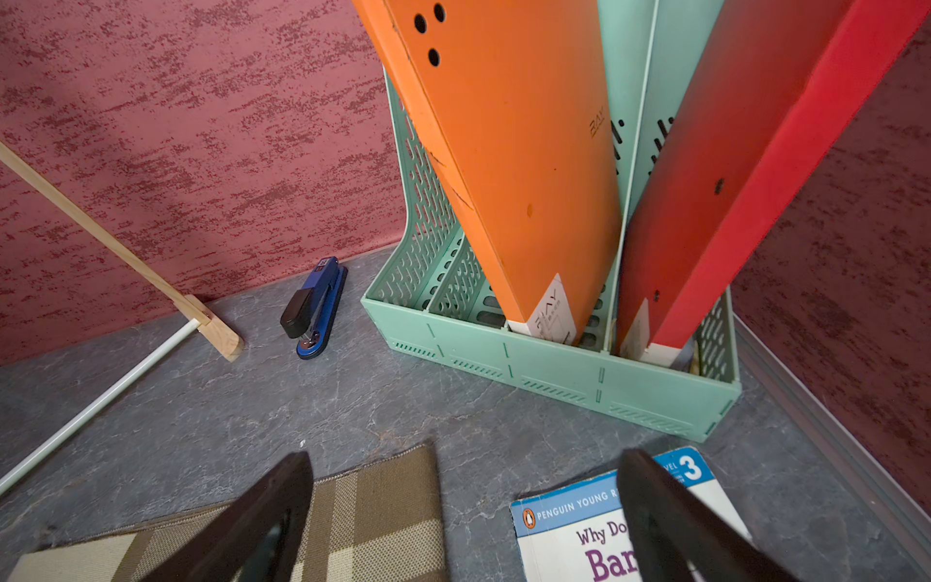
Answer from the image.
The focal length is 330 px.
[INFO] the blue stapler left or right of hand: left
[INFO] tool-frame planar end effector move to the brown-tan plaid scarf: left 3.0 in, then down 8.5 in
[INFO] gripper advance to level with the brown-tan plaid scarf: 4.0 in
